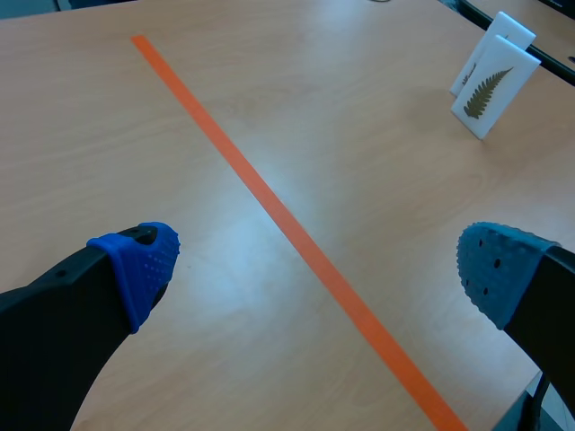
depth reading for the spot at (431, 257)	341 mm
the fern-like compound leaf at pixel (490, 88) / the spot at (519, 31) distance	64 mm
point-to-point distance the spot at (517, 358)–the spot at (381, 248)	146 mm
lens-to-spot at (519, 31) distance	399 mm
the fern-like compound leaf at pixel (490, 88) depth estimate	426 mm
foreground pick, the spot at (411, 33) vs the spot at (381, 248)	The spot at (381, 248)
